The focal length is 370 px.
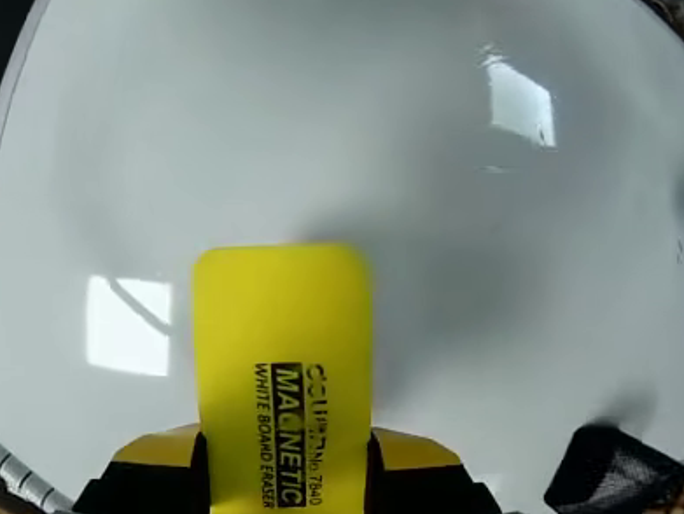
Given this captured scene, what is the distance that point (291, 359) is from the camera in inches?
3.58

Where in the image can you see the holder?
(611, 490)

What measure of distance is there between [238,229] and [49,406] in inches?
6.61

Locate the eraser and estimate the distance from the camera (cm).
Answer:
(282, 388), 9.0 cm

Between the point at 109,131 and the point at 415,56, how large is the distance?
0.615 ft

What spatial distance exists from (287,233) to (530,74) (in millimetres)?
208

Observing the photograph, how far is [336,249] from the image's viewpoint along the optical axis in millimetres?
97

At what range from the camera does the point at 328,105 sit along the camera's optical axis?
192mm

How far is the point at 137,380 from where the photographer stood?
0.174 meters

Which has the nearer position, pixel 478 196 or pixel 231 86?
pixel 231 86

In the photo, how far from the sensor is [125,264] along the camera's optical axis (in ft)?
0.568

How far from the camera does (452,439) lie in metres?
0.206

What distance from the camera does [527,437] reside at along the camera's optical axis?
0.218 m

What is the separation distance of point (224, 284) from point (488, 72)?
0.220 metres

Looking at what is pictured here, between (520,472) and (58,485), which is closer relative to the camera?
(58,485)

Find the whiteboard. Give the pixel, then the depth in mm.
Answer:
[418, 90], 202 mm

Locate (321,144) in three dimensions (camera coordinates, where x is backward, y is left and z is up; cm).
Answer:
(-19.2, 1.0, 6.0)

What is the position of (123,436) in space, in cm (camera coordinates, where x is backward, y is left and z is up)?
(-17.2, 12.6, -10.7)

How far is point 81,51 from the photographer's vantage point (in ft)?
0.542
